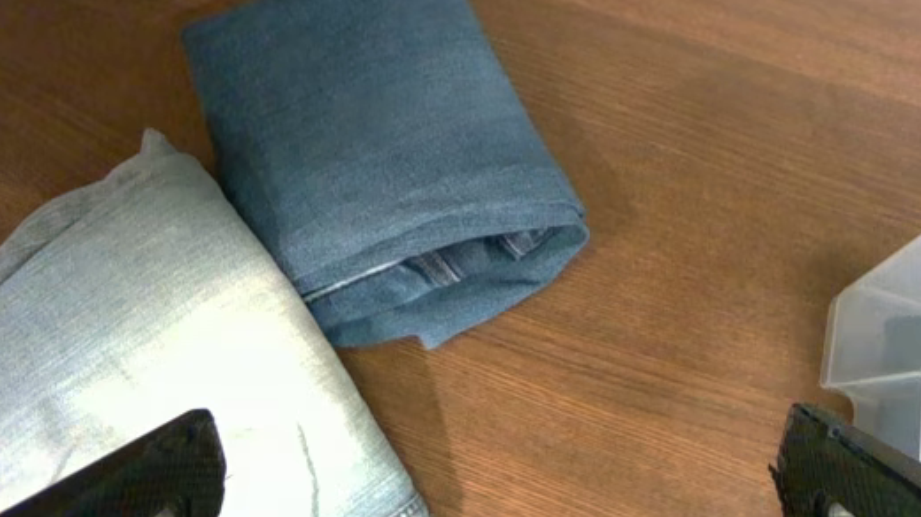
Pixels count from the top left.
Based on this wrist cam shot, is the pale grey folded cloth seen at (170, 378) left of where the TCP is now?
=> Yes
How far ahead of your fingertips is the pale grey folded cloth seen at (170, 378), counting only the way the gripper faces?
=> 15.1 centimetres
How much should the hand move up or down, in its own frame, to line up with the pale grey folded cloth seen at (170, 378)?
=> 11.5 centimetres down
